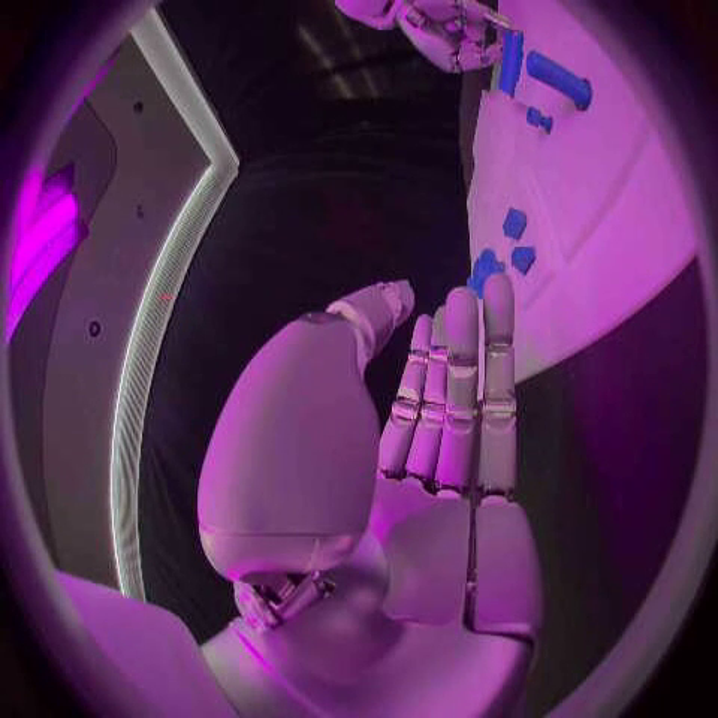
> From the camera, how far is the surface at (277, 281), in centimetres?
The depth is 95.1 centimetres.
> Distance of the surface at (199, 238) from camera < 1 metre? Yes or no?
No
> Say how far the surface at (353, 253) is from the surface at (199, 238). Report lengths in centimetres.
Close to 162.8 centimetres.
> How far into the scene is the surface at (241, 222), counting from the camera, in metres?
The depth is 1.204 metres.
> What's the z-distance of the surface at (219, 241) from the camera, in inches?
Roughly 48.8 inches from the viewpoint.
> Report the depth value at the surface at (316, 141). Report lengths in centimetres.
The surface at (316, 141) sits about 124.4 centimetres away.
